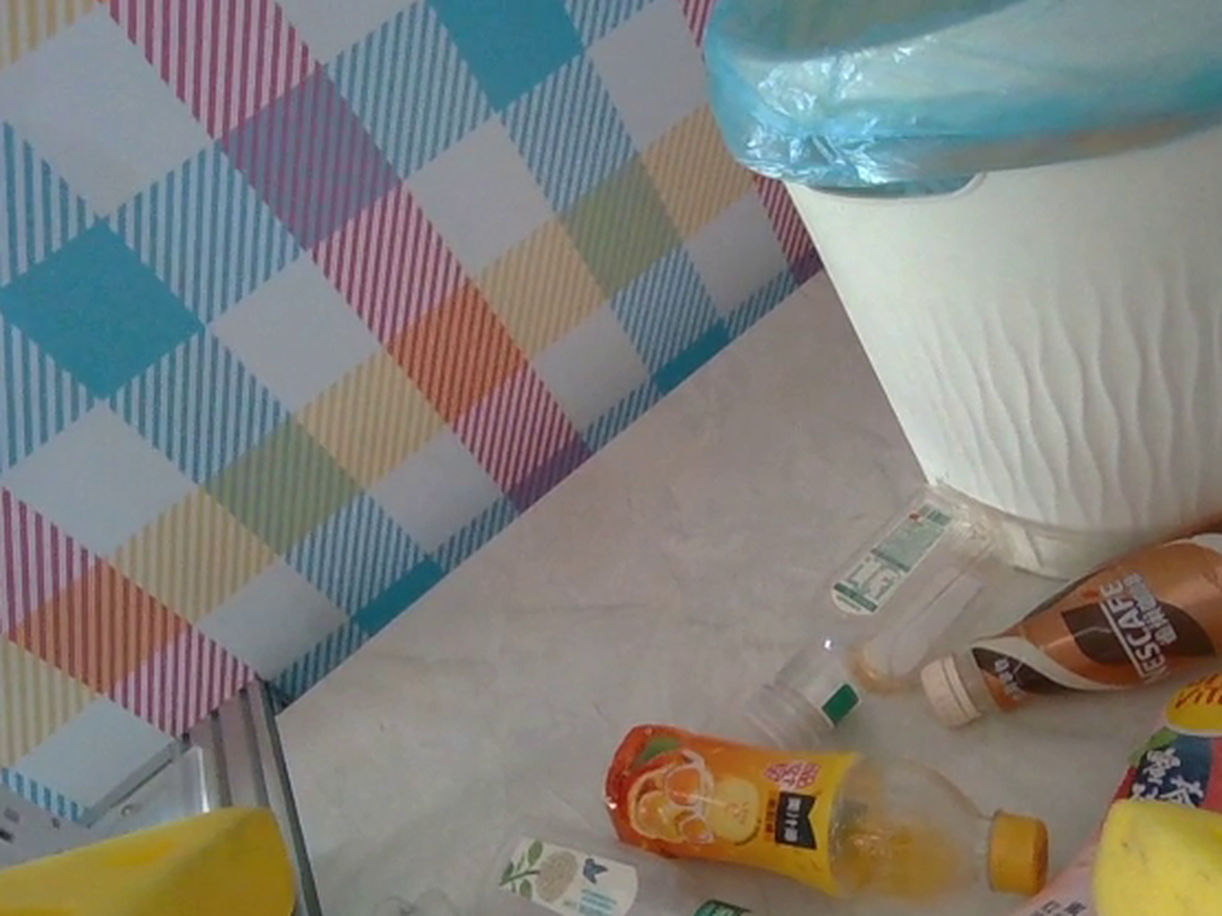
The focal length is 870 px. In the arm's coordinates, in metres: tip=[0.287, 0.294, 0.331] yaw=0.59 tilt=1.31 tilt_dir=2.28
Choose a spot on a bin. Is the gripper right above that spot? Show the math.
Bin: at (1095, 214)
Where the gripper would land: below the image
Error right in the image: about 0.111 m
Error up in the image: about 0.227 m
Image right, in the arm's axes = (cos(yaw), sin(yaw)) = (cos(0.59), sin(0.59)) = (0.831, 0.556)
Image up, in the arm's axes = (-sin(yaw), cos(yaw)) = (-0.556, 0.831)
Move = error right * image right + error up * image up = 0.111 * (0.831, 0.556) + 0.227 * (-0.556, 0.831) = (-0.034, 0.250) m
Target = tip + move = (0.287, 0.294) + (-0.034, 0.250) = (0.253, 0.544) m
Distance to move = sqrt((-0.034)^2 + 0.250^2) = 0.252 m
Lined up (within 0.02 m)? 0.252 >= 0.02, so no
